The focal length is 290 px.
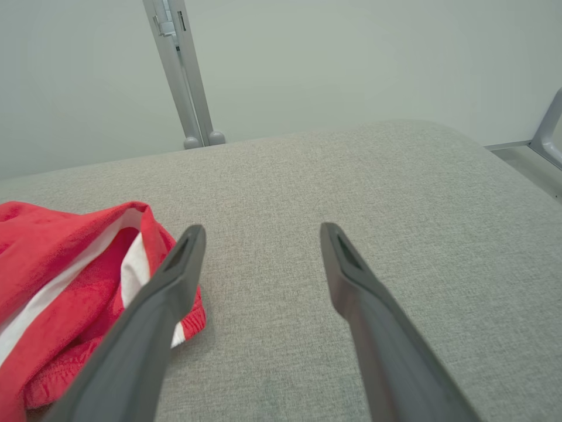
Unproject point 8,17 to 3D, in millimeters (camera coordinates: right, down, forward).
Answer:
(-494, -354, 454)

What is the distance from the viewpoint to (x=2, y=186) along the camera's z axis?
1.158 ft

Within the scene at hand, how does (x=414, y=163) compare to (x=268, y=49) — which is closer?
(x=414, y=163)

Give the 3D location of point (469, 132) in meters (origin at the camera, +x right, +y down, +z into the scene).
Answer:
(0.480, -0.200, 0.777)

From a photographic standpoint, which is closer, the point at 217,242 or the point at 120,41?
the point at 217,242

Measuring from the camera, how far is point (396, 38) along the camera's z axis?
23.86 inches

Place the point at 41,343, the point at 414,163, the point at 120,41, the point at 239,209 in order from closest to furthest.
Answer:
1. the point at 41,343
2. the point at 239,209
3. the point at 414,163
4. the point at 120,41

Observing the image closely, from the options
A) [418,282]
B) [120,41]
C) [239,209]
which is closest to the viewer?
[418,282]

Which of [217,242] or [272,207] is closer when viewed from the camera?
[217,242]

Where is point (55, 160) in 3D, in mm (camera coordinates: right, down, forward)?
(-544, -123, 638)

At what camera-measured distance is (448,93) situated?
2.293 feet

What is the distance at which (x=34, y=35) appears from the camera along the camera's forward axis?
0.480 metres

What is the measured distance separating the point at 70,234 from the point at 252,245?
13.5 centimetres

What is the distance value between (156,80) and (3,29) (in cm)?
28.6

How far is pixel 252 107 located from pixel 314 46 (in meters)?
0.178

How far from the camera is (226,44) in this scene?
0.565 metres

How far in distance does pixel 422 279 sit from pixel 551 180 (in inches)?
36.59

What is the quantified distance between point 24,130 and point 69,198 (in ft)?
1.512

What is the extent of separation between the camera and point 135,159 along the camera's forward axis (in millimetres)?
388

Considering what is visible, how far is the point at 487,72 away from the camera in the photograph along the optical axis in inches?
26.78

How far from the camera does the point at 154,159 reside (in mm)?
379

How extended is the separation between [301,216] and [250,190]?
0.065 metres

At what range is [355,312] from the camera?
0.267 ft
